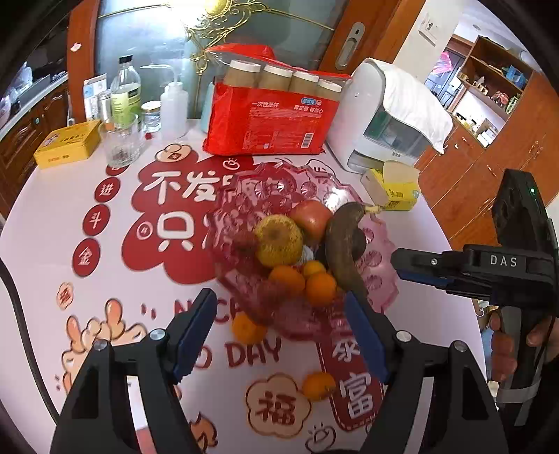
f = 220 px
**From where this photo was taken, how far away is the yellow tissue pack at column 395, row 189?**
Approximately 44.3 cm.

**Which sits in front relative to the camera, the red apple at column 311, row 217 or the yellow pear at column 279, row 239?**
The yellow pear is nearer.

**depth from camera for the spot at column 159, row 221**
29.1 cm.

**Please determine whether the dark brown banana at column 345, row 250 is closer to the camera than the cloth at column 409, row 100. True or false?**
true

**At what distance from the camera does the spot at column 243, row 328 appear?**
Around 21.9 cm.

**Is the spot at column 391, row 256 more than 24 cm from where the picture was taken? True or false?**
false

